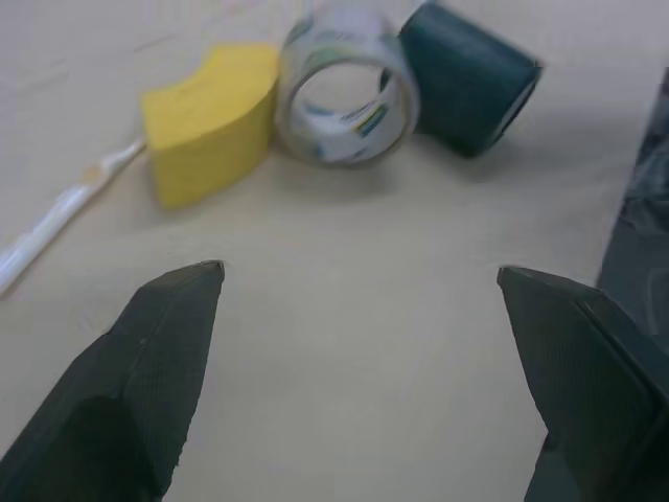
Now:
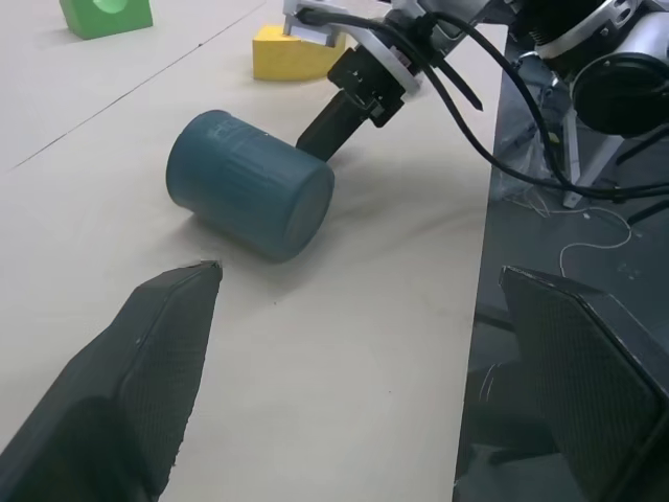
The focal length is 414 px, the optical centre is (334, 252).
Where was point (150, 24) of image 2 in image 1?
out of view
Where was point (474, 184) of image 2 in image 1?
[627, 149]
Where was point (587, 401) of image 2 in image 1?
on the gripper
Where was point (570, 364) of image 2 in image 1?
on the gripper
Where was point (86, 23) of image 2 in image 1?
out of view
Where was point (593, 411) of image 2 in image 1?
on the gripper
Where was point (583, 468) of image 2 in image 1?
on the gripper
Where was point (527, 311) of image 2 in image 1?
on the gripper
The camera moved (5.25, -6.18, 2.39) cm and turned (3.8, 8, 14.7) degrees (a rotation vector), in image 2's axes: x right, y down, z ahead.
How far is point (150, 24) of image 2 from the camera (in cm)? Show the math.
Same point in image 1: out of view, so can't triangulate
Estimated depth ≈ 57.3 cm
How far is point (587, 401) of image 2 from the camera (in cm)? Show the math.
Same point in image 1: it moves with the camera, so can't triangulate
Estimated depth ≈ 6.8 cm
